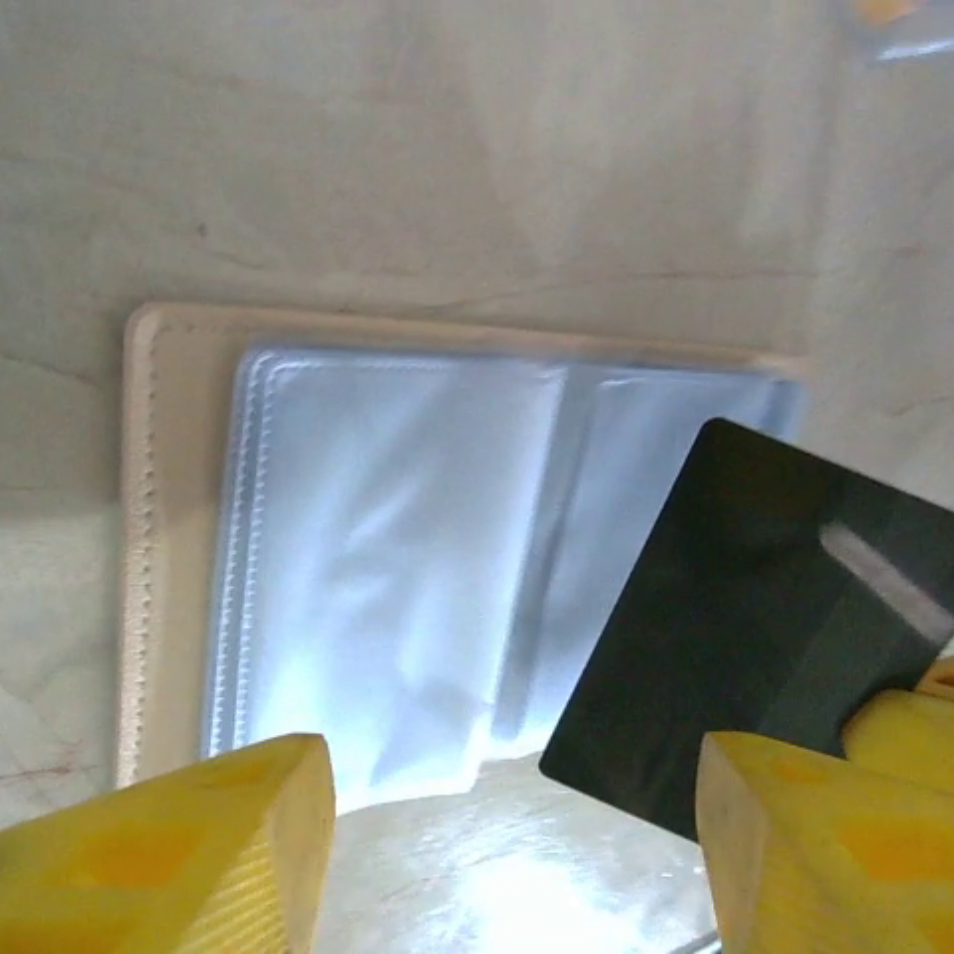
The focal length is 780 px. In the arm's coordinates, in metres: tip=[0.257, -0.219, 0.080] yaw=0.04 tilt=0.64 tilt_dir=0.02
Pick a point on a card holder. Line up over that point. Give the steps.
Card holder: pixel (436, 515)
Spot straight below the gripper: (296, 552)
Gap right in the image ≈ 0.026 m
Gap up in the image ≈ 0.000 m
Image right, in the arm's axes = (cos(yaw), sin(yaw)) = (cos(0.04), sin(0.04)) = (0.999, 0.040)
Image up, in the arm's axes = (-sin(yaw), cos(yaw)) = (-0.040, 0.999)
Move = gap right × image right + gap up × image up = 0.026 × (0.999, 0.040) + 0.000 × (-0.040, 0.999) = (0.026, 0.001) m
Target = tip + move = (0.257, -0.219) + (0.026, 0.001) = (0.283, -0.218) m
Distance to move = √(0.026² + 0.001²) = 0.026 m
Lined up before the move (within 0.02 m)? 0.026 ≥ 0.02, so no
